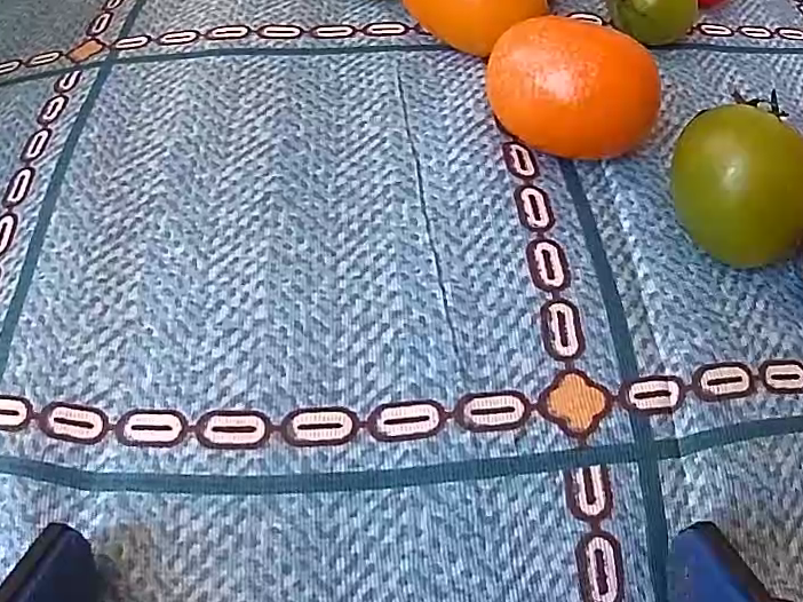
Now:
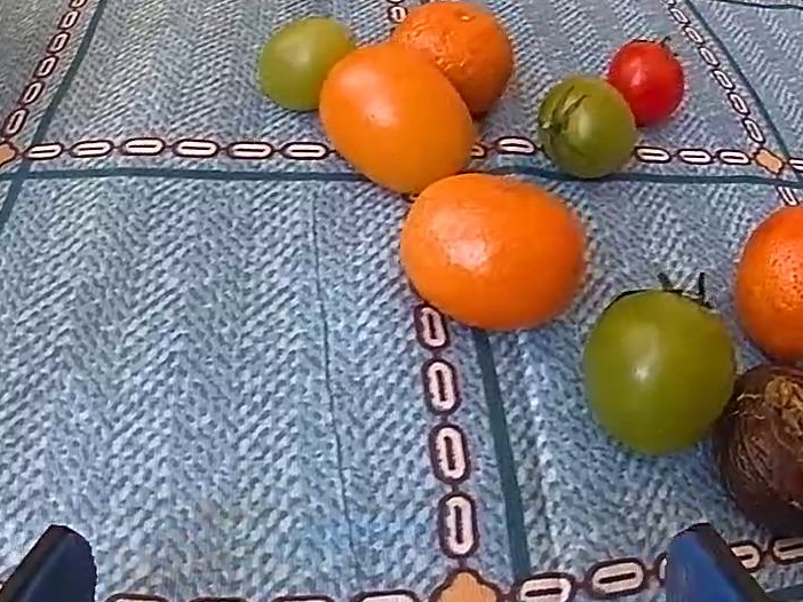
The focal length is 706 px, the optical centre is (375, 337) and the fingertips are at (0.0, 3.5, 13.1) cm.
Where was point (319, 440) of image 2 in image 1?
[418, 257]
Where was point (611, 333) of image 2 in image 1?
[694, 145]
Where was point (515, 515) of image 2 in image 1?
[618, 321]
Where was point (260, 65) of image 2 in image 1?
out of view
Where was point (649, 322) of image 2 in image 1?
[729, 131]
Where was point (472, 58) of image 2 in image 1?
out of view
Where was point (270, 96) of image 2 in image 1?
out of view
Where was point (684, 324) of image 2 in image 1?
[764, 134]
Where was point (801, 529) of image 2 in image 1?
out of view
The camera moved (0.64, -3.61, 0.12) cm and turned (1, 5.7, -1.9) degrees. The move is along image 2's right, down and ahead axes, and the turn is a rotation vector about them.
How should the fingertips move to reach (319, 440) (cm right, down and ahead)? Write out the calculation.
Same point in image 1: (418, 257)
Lens distortion: small
Corrected for the turn = (418, 257) rotated by (-1, -5.7, 1.9) degrees = (350, 270)
Shift in y = 270 − 440 = -170 px
Pixels from centre = 270 − 337 = -67 px
Depth = (focal length × move down − pixels from centre × move ahead) ÷ shift = (706 × (-3.61) − (-67) × 0.12) ÷ (-170) = (-2548.66 − (-8.04)) ÷ (-170) = -2540.62 ÷ (-170) = 14.9 cm
Right of the camera = (x − centre x) × depth ÷ focal length = (319 − 375) × 14.9 ÷ 706 = -1.2 cm
Down from the camera = (y − centre y) × depth ÷ focal length = (440 − 337) × 14.9 ÷ 706 = 2.2 cm
From the fingertips = (right, down, depth) − fingertips = (-1.2, 2.2, 14.9) − (0.0, 3.5, 13.1) = (-1.2, -1.3, 1.8) cm
Between the fingers? no
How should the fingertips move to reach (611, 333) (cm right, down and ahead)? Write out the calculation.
Same point in image 1: (694, 145)
Lens distortion: too large to triangulate
Estimated depth ≈ 13.9 cm
Right of the camera ≈ 4.8 cm
Down from the camera ≈ -0.1 cm
From the fingertips = (right, down, depth) − fingertips = (4.8, -0.1, 13.9) − (0.0, 3.5, 13.1) = (4.8, -3.6, 0.8) cm
Between the fingers? no
